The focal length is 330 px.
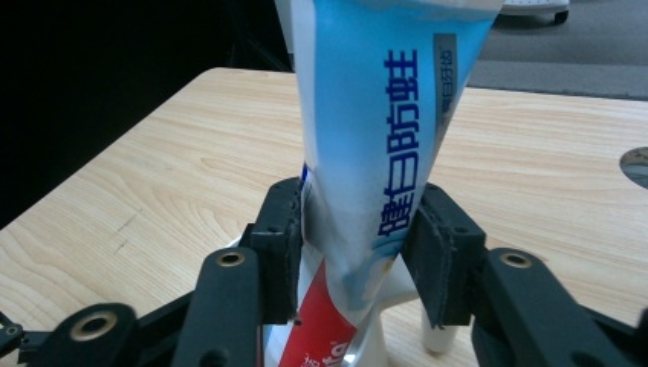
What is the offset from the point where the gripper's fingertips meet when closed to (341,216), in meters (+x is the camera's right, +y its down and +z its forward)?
(-0.005, 0.001, -0.034)

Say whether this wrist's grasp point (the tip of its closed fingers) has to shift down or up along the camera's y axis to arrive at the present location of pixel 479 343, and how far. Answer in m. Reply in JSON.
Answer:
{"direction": "down", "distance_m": 0.027}

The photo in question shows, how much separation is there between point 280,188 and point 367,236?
29 mm

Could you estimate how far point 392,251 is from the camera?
8.6 centimetres

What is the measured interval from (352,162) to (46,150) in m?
1.49

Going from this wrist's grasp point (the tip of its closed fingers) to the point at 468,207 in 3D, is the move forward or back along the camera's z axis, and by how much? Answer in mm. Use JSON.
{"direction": "forward", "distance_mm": 138}

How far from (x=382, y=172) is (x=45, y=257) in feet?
1.24

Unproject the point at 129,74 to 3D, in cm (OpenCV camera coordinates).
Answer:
(-79.1, -44.5, 134.5)

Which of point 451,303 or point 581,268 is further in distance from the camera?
point 581,268

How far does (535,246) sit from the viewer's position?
21.8 cm

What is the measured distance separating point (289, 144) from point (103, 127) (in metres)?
1.31

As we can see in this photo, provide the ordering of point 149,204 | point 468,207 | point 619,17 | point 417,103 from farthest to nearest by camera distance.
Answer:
point 619,17 > point 149,204 > point 468,207 > point 417,103

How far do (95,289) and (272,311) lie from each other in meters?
0.27

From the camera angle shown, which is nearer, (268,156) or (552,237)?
(552,237)

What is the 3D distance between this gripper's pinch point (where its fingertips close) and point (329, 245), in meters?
0.03

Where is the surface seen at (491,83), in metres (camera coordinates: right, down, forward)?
(0.701, -0.417, 1.379)

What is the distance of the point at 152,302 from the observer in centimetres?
25.2

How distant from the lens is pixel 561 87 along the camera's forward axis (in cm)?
125.9

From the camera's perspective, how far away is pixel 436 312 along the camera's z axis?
0.08 metres

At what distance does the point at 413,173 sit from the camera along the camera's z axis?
2.93 inches

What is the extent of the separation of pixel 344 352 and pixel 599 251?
0.20 meters

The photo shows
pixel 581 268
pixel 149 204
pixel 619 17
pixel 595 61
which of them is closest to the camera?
pixel 581 268

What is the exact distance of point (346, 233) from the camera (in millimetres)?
80

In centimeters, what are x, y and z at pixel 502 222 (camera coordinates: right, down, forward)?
(12.7, 2.8, 23.6)

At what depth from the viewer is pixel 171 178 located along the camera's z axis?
14.06 inches

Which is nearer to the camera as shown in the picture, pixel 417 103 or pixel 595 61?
pixel 417 103

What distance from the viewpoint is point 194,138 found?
0.40m
